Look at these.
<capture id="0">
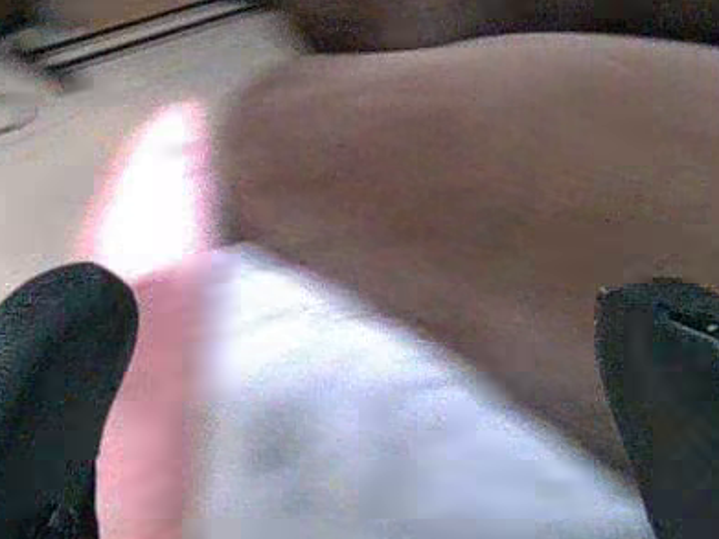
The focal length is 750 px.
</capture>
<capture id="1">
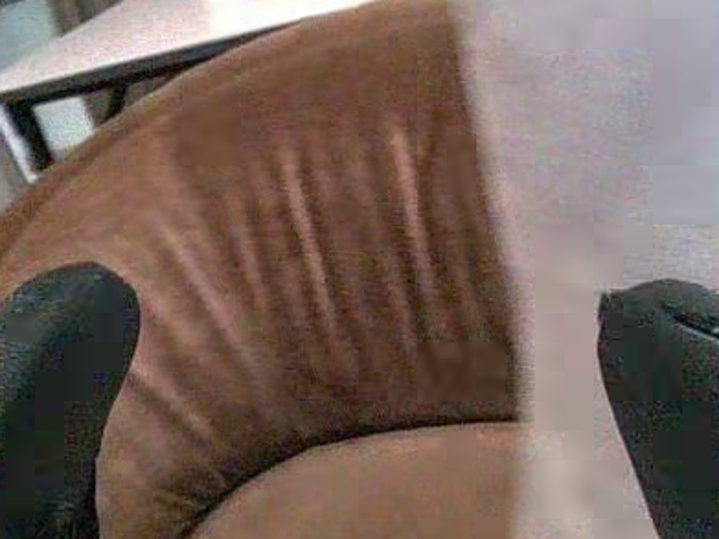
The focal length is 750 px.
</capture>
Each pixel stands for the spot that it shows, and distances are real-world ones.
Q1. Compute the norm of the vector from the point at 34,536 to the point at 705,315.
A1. about 74mm

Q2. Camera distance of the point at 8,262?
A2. about 619mm

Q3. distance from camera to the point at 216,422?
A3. about 695mm

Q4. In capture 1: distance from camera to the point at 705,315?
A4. about 87mm

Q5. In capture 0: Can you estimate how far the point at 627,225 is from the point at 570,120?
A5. about 119mm

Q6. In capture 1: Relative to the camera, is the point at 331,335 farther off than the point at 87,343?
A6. yes

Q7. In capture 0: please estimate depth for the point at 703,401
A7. about 79mm

